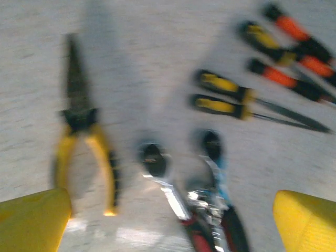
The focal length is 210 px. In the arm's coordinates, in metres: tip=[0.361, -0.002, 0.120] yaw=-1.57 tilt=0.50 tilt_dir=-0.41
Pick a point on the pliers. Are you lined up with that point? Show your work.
Pliers: pixel (80, 120)
Spot straight below the gripper: (149, 161)
Offset right in the image ≈ -0.059 m
Offset up in the image ≈ 0.036 m
Image right, in the arm's axes = (cos(yaw), sin(yaw)) = (cos(-1.57), sin(-1.57)) = (0.001, -1.000)
Image up, in the arm's axes = (-sin(yaw), cos(yaw)) = (1.000, 0.001)
Move = offset right · image right + offset up · image up = -0.059 · (0.001, -1.000) + 0.036 · (1.000, 0.001) = (0.036, 0.059) m
Goal = tip + move = (0.361, -0.002) + (0.036, 0.059) = (0.397, 0.057) m
Length of the move = √(0.036² + 0.059²) = 0.069 m
Lined up (within 0.02 m)? 0.069 ≥ 0.02, so no
